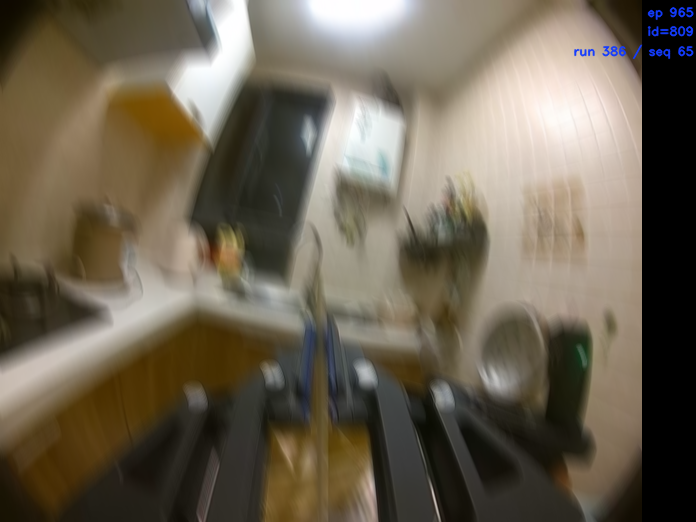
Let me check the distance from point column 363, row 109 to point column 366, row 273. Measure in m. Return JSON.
{"estimate_m": 1.0}
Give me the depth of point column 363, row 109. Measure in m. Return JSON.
{"estimate_m": 1.3}
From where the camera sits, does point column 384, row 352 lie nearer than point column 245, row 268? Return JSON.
{"estimate": true}
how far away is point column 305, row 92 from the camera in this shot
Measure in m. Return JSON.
{"estimate_m": 1.4}
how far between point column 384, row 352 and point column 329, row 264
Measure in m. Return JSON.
{"estimate_m": 0.7}
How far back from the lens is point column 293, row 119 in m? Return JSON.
{"estimate_m": 1.4}
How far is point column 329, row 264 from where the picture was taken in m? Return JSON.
{"estimate_m": 1.5}
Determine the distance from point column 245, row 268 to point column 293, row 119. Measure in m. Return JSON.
{"estimate_m": 1.0}
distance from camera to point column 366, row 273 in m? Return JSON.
{"estimate_m": 1.5}
